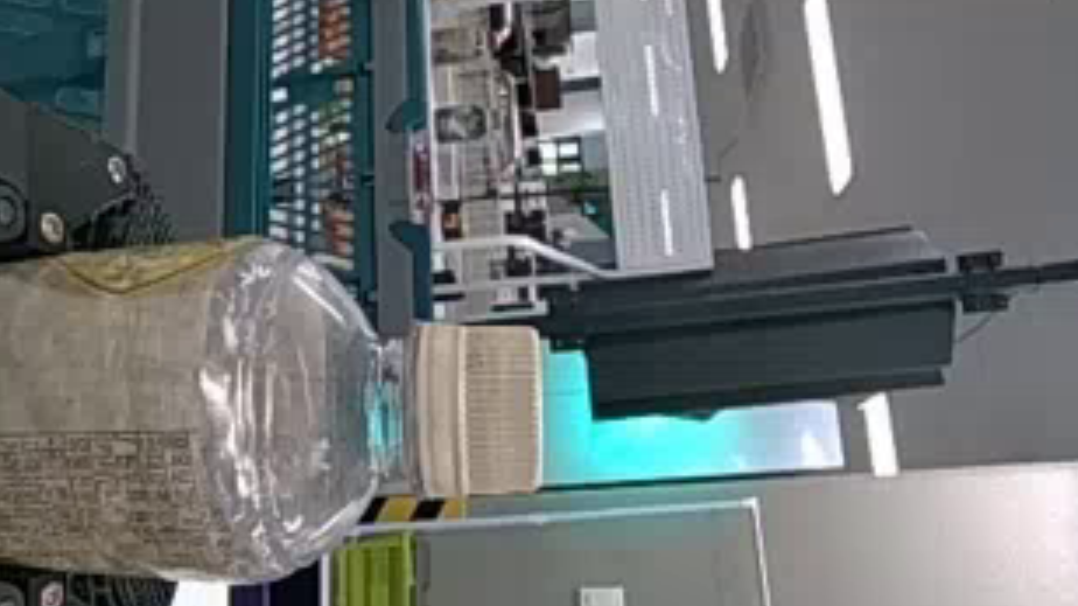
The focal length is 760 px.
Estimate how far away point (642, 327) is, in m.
1.51
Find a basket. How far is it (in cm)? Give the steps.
Location: (376, 558)
Opposite edges: (337, 600), (414, 600)
Apparent size = 414 − 337 = 77 px
Actual size ≈ 20.3 cm
Distance = focal length × actual size ÷ apparent size = 760 × 20.3 ÷ 77 = 200.4 cm
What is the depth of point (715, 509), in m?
2.15
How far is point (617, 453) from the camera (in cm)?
223.7
